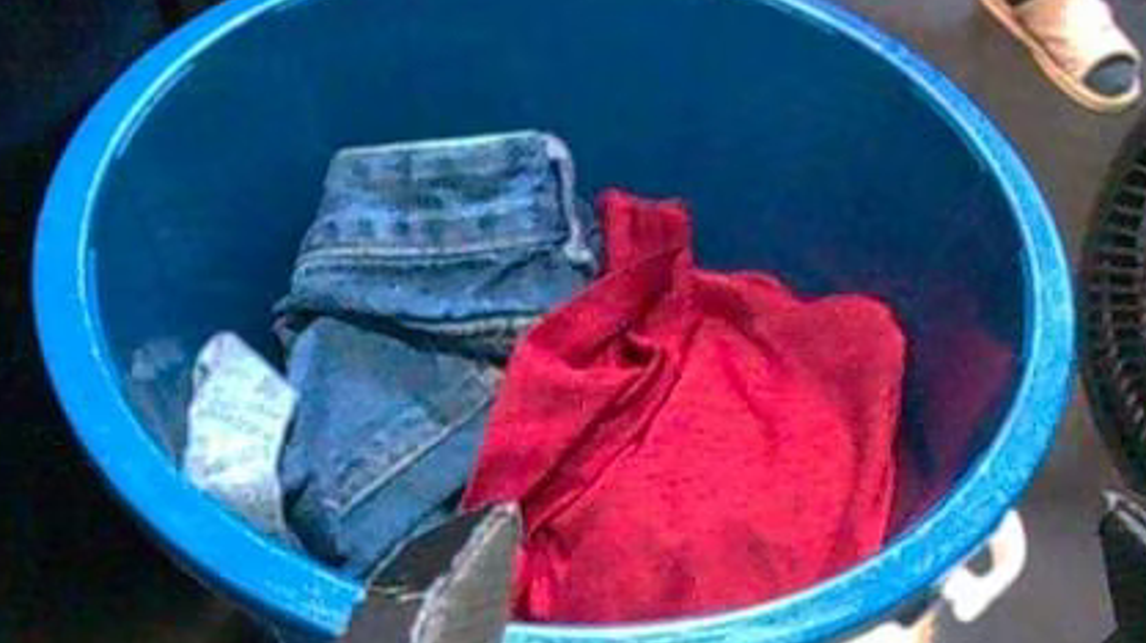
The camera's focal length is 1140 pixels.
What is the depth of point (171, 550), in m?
0.264
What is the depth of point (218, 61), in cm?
38.2
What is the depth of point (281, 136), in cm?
42.2
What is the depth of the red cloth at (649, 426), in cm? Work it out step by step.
Real size ≈ 15.6 cm
Edges: (505, 381), (890, 501)
Size in pixels = √((890 − 505)² + (501 − 381)²) = 403 px
Distance from the camera = focal length × real size ÷ size in pixels = 1140 × 15.6 ÷ 403 = 44.1 cm
